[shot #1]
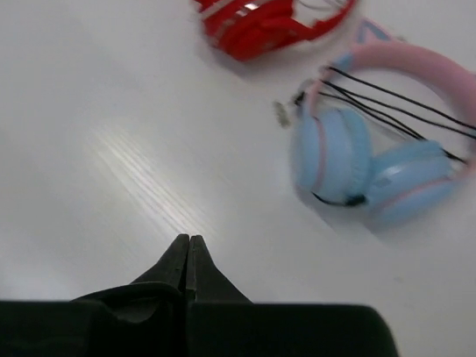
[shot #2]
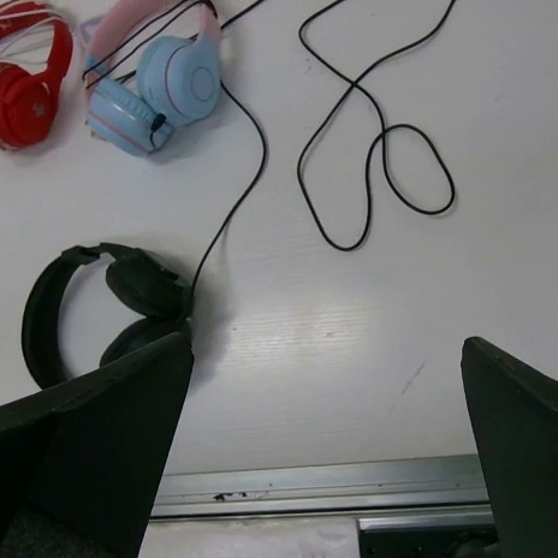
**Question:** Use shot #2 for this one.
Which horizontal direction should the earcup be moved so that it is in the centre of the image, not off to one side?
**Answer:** right

